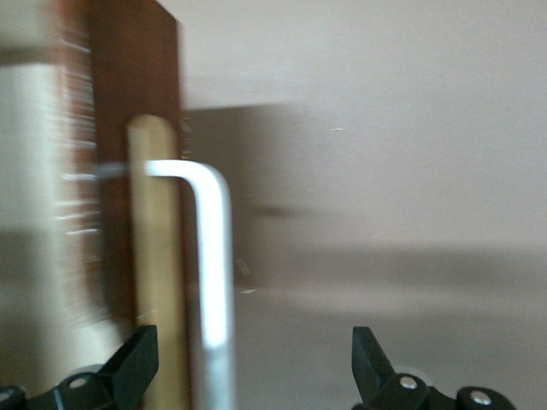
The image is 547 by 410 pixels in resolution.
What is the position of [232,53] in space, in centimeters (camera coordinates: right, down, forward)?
(-3.9, -13.8, 29.3)

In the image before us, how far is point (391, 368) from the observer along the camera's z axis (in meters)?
0.115

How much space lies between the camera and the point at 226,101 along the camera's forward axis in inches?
11.73

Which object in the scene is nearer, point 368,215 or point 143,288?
point 143,288

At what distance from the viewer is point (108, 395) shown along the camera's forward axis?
110 millimetres

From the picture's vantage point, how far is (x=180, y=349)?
17.0cm

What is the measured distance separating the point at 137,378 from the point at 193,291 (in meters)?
0.058

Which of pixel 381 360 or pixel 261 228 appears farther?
pixel 261 228

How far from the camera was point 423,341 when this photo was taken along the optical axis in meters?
0.282

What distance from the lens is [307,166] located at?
288 mm

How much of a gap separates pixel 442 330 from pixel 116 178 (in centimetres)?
27.5

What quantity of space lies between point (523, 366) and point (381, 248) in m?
0.147

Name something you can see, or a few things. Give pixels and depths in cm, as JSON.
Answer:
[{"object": "drawer", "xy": [112, 214], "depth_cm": 15.0}]

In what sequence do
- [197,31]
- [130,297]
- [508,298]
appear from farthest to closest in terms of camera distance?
[197,31] > [508,298] > [130,297]

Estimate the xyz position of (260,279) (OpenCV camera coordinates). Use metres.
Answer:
(-0.015, 0.066, 0.308)

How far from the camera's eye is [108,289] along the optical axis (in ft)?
0.486

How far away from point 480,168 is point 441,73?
0.266 ft

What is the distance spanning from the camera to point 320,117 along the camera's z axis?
11.09 inches
